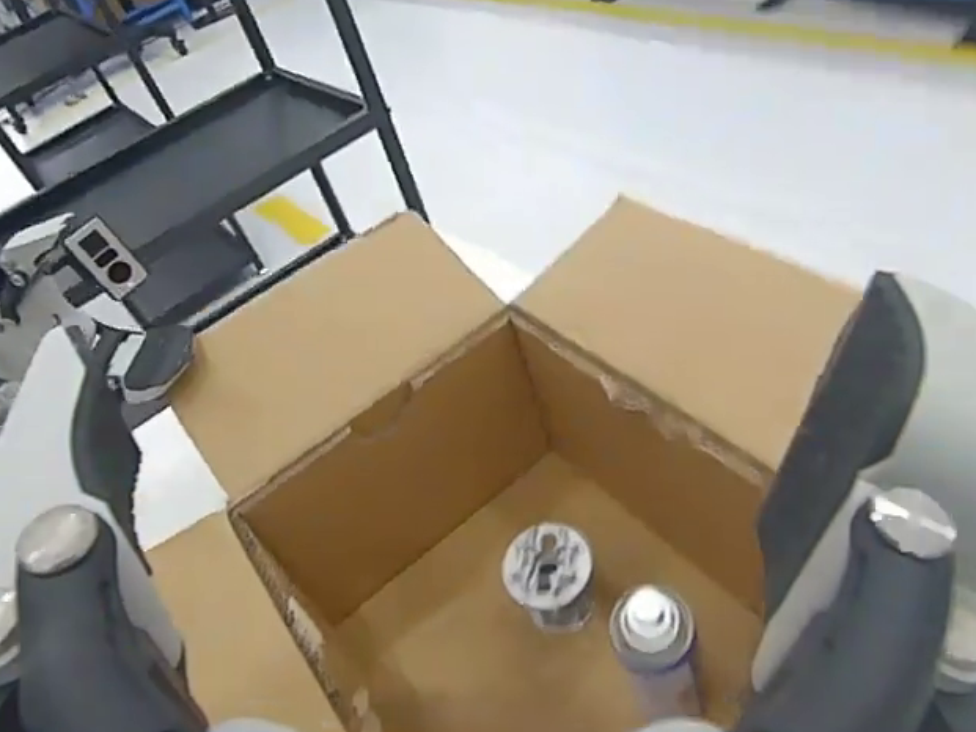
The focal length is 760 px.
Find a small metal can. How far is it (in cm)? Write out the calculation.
Position in the image: (547, 569)
Opposite edges: (503, 576), (590, 576)
Size in pixels = 590 - 503 = 87 px
Physical size: about 5.5 cm
Distance from the camera = focal length * physical size / size in pixels = 760 * 5.5 / 87 = 48.0 cm
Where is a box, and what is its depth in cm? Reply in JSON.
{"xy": [379, 420], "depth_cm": 50.5}
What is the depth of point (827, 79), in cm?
221.5
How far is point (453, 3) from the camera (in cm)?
356.4
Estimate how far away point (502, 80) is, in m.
2.757
